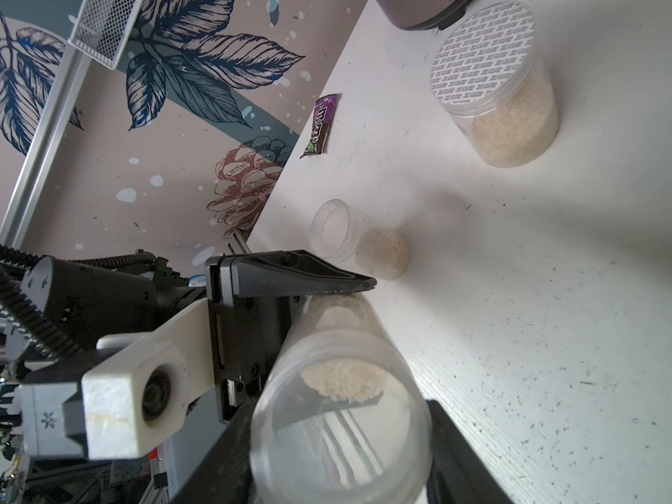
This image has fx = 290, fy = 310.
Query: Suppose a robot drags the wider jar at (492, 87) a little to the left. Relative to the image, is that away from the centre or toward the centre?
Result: Toward the centre
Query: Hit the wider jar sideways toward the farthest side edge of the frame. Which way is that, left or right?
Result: Left
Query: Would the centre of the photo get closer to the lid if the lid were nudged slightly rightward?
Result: No
